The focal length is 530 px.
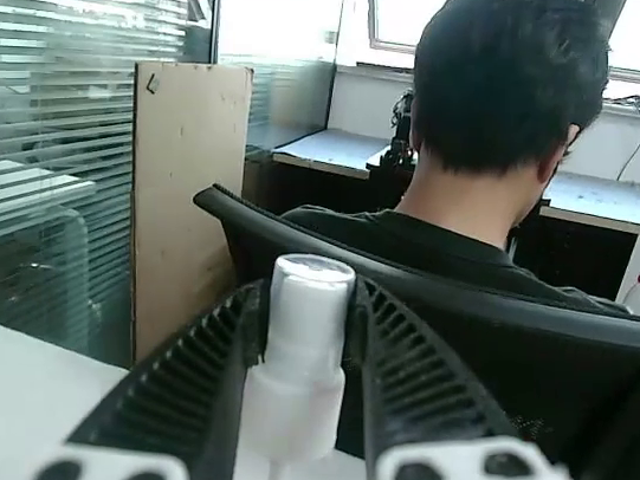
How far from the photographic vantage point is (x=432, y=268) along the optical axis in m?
0.504

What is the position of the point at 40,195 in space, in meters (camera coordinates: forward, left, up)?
(0.909, 0.474, 0.076)

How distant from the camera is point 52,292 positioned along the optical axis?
985 millimetres

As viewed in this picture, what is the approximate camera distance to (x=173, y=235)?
1129 mm

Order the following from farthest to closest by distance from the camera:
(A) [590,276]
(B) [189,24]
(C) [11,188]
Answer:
(A) [590,276], (B) [189,24], (C) [11,188]

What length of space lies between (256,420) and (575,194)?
1.498 m

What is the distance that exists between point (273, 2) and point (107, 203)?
73.0 cm

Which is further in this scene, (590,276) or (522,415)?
(590,276)

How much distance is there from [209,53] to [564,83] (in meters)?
0.951

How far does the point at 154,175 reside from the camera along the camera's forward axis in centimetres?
103.0

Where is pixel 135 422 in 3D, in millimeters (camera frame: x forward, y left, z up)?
(87, 30, -29)

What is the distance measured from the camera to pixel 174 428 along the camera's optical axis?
0.087m

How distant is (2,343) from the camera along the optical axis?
0.537 metres

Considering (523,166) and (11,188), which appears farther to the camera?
(11,188)

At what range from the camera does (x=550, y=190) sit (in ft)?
4.749

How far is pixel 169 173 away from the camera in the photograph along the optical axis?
1.073 meters

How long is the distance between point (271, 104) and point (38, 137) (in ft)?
2.494

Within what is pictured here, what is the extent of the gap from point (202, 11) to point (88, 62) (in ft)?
1.148

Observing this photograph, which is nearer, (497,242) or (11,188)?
(497,242)

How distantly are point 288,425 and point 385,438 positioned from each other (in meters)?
0.063

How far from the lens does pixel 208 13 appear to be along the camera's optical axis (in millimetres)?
1201

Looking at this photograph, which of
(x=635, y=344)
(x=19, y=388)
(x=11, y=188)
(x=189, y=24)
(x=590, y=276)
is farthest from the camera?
(x=590, y=276)

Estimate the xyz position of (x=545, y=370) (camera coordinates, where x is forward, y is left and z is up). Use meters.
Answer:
(0.456, -0.192, -0.111)
